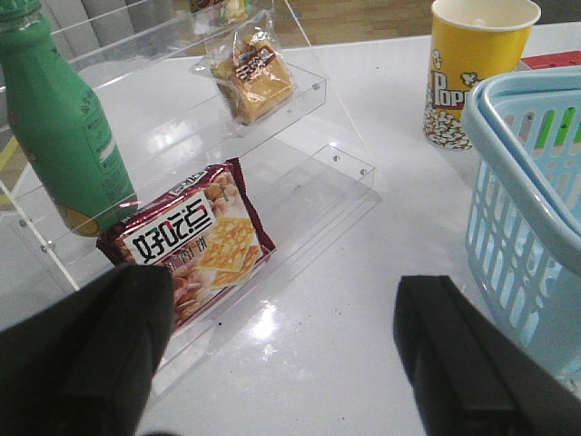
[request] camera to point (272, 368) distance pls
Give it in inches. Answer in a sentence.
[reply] Along the camera's viewing axis, point (272, 368) is 15.9 inches out.
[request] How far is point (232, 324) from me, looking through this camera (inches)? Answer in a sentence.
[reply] Seen from the camera, point (232, 324) lies at a depth of 17.3 inches.
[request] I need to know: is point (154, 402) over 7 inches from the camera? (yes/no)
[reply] yes
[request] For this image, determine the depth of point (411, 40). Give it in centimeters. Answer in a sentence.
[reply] Point (411, 40) sits 86.4 centimeters from the camera.
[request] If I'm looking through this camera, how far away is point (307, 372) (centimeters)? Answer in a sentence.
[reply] Point (307, 372) is at a depth of 39.9 centimeters.
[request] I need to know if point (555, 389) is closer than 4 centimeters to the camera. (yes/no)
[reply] no
